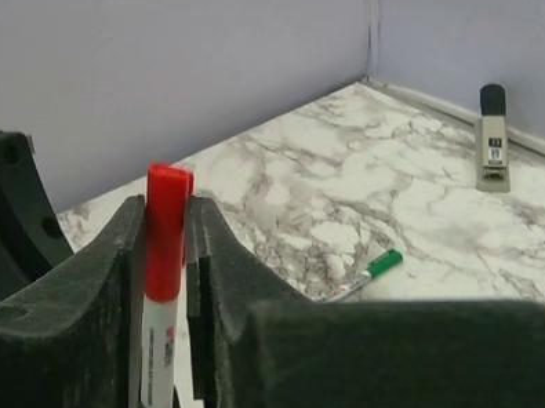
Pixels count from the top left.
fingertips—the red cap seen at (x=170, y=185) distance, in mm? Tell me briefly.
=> The red cap seen at (x=170, y=185) is 7 millimeters away.
